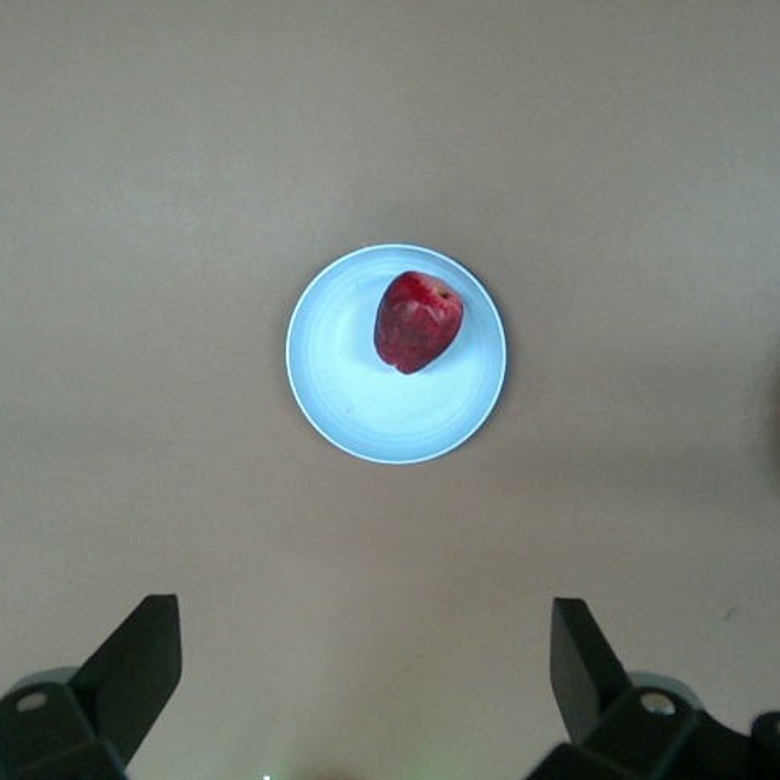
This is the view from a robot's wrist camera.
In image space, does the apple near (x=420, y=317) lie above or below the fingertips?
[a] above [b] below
a
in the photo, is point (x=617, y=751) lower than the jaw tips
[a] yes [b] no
a
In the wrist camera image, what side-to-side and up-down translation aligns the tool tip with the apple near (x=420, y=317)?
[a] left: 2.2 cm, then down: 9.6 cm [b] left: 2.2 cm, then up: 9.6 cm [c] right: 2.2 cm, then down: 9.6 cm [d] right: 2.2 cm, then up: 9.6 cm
d
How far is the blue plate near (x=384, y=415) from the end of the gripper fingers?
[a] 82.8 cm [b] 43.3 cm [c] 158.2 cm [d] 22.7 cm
b
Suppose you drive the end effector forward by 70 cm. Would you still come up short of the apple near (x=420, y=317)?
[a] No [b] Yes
a
